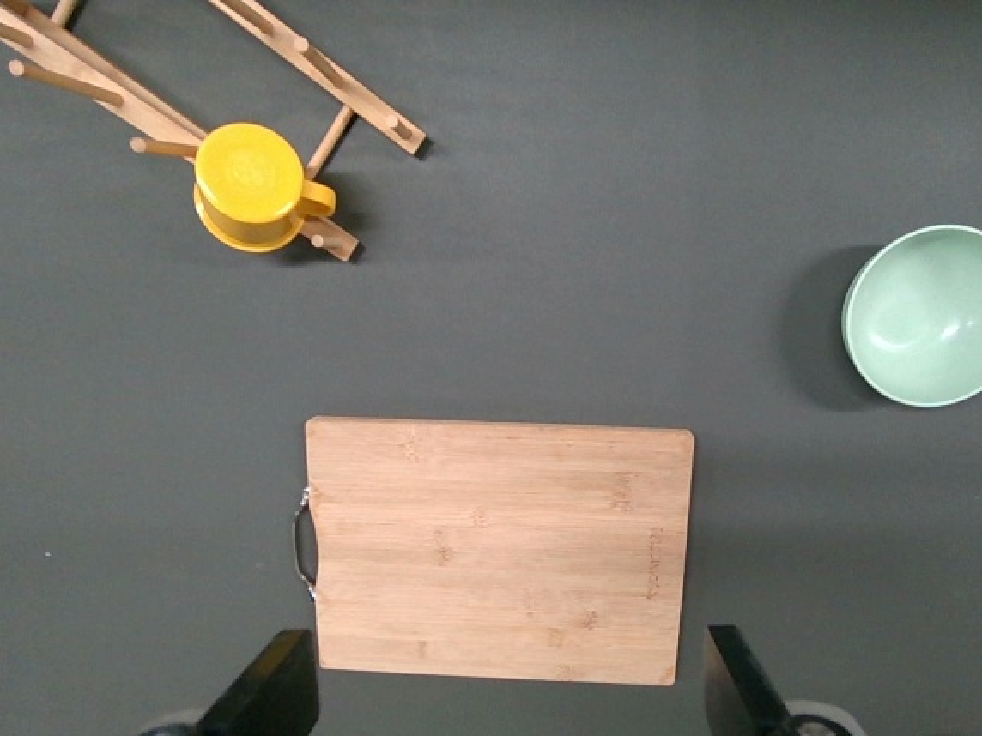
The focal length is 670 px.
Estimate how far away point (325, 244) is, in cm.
51.8
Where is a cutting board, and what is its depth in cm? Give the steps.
Position in the image: (490, 549)
Edges: (318, 543), (684, 558)
Size in pixels = √((684 − 318)² + (558 − 543)²) = 366 px
Physical size ≈ 32.3 cm
Depth = focal length × physical size ÷ size in pixels = 670 × 32.3 ÷ 366 = 59.1 cm
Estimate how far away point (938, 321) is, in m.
0.53
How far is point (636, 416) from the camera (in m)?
0.57
